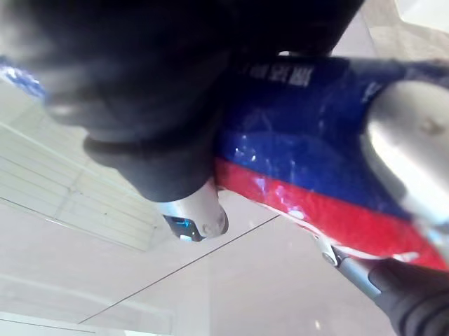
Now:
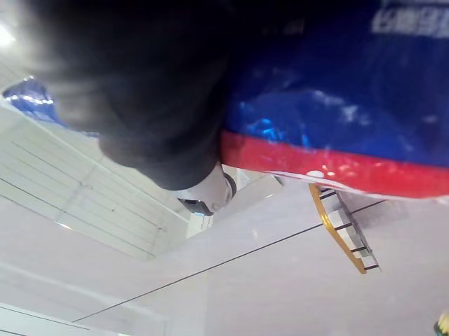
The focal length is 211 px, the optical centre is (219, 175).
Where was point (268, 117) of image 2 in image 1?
moved
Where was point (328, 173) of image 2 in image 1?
moved
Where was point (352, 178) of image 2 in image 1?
moved
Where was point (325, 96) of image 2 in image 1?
moved
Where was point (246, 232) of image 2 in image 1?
[239, 213]
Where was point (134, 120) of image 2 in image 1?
on the gripper
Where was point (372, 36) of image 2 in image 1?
on the gripper
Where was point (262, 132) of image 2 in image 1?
moved
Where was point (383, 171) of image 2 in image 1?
moved
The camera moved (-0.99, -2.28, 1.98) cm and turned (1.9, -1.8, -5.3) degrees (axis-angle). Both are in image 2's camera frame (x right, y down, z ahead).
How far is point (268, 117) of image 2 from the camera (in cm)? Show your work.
Match in image 1: it moved, so can't triangulate
Estimated depth ≈ 7.9 cm
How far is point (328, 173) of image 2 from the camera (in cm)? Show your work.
Match in image 1: it moved, so can't triangulate
Estimated depth ≈ 7.9 cm
